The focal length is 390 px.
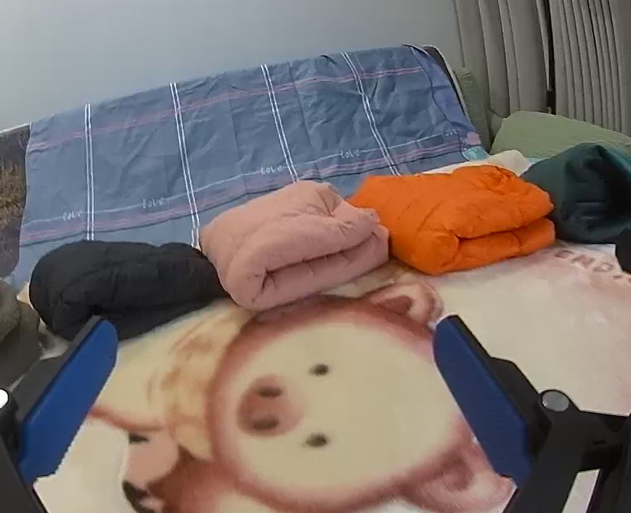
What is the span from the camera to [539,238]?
19.64 inches

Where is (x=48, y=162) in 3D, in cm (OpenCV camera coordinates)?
(-84.0, -27.8, 100.9)

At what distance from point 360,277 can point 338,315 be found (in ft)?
0.268

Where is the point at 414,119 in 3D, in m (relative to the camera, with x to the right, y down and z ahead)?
(0.350, -0.461, 1.264)

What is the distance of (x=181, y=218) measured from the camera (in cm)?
105.8

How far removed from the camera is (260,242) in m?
0.480

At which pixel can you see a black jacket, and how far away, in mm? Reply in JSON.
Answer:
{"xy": [120, 282], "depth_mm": 464}

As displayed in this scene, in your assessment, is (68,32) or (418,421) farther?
(68,32)

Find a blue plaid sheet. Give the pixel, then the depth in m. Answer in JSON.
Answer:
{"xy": [247, 134], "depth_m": 1.155}

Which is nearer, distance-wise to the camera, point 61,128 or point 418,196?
point 418,196

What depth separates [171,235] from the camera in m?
1.026

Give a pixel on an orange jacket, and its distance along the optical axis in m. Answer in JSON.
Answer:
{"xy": [459, 213], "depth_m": 0.488}

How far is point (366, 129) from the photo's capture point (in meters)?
1.229

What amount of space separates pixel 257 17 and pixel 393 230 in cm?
111.0

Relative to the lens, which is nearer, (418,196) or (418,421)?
(418,421)

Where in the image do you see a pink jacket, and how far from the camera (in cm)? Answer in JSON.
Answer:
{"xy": [292, 249], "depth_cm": 48.4}

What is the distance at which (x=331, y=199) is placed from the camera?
0.558 metres

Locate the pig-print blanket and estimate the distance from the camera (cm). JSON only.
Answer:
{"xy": [305, 503], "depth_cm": 26.0}

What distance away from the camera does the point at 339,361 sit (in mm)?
404

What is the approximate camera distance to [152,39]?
3.771 feet

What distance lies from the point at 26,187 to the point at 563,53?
73.16 inches

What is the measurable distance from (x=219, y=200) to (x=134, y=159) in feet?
0.979
